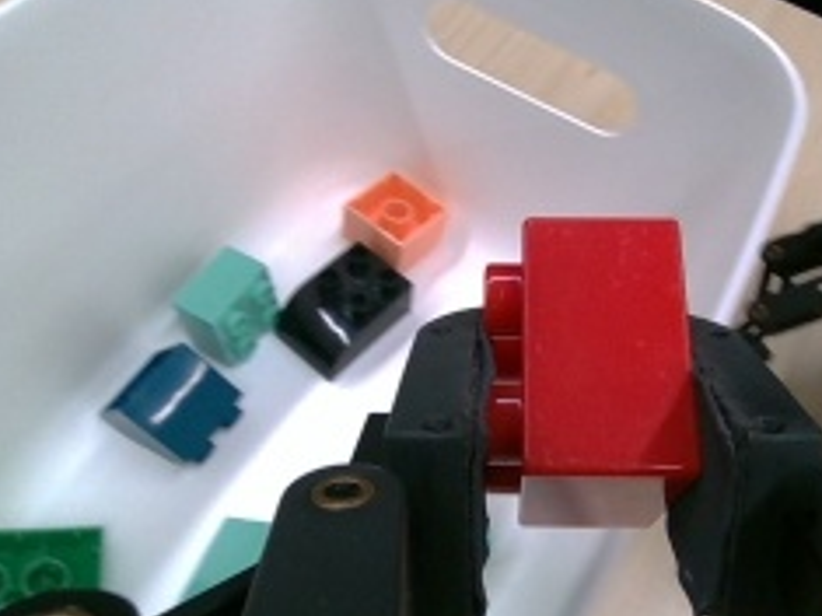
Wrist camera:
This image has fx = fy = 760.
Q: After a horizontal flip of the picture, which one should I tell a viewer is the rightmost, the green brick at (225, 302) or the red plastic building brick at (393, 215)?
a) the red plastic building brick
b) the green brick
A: b
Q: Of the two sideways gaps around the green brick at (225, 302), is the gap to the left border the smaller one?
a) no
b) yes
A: b
